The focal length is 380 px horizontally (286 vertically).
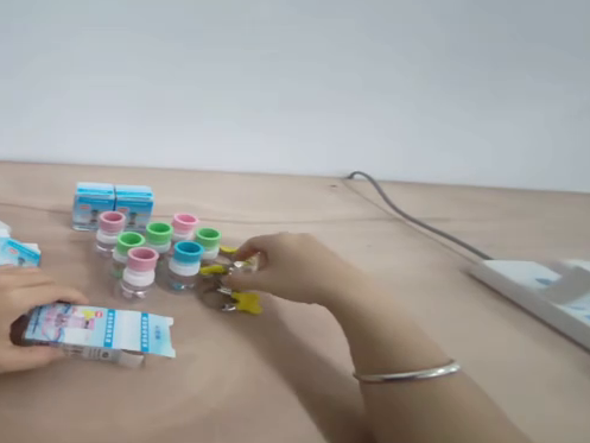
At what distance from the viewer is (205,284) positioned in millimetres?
406

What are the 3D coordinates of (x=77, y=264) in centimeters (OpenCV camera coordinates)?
(-21.5, 6.7, 37.1)

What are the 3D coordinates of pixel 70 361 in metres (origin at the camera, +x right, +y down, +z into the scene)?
(-0.158, 0.148, 0.265)

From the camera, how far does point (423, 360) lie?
1.031 feet

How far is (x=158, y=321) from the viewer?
295mm

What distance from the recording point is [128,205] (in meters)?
0.424

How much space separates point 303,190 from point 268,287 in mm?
434

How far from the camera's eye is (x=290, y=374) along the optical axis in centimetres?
35.0

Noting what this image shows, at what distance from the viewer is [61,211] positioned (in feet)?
1.467

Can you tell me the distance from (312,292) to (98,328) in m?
0.161

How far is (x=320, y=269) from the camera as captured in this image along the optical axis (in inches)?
12.91

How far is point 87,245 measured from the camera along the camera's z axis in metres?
0.409

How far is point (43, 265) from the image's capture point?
1.149ft

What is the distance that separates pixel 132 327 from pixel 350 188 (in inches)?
24.09

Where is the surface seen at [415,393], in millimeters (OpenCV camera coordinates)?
(62, 135, 301)
